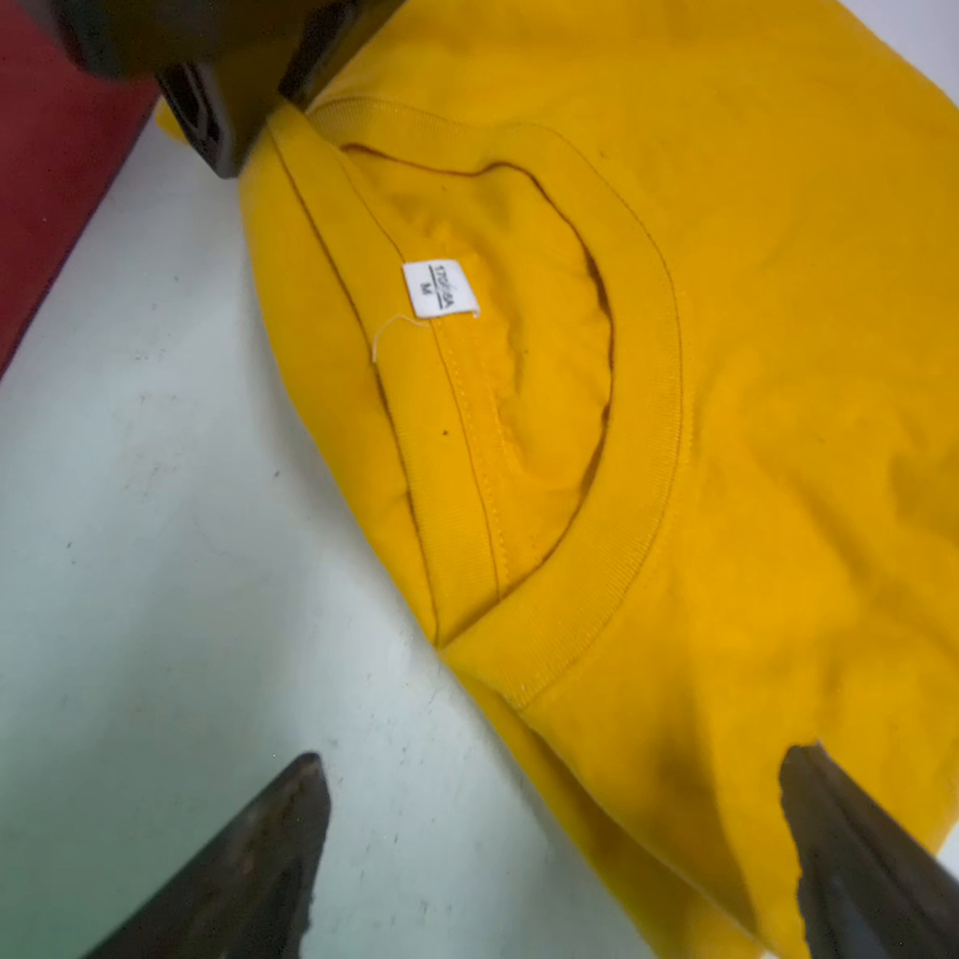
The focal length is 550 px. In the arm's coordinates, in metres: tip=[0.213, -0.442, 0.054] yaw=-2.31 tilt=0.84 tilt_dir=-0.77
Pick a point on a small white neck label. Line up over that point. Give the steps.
Small white neck label: at (438, 287)
Going straight down, the gripper lands at: (558, 756)
Gap right in the image ≈ -0.031 m
Gap up in the image ≈ 0.105 m
Image right, in the arm's axes = (cos(yaw), sin(yaw)) = (cos(-2.31), sin(-2.31)) = (-0.674, -0.739)
Image up, in the arm's axes = (-sin(yaw), cos(yaw)) = (0.739, -0.674)
Move = gap right × image right + gap up × image up = -0.031 × (-0.674, -0.739) + 0.105 × (0.739, -0.674) = (0.098, -0.048) m
Goal = tip + move = (0.213, -0.442) + (0.098, -0.048) = (0.311, -0.490) m
Length of the move = √(0.098² + (-0.048)²) = 0.109 m
Lined up before moving (within 0.02 m)? 0.109 ≥ 0.02, so no
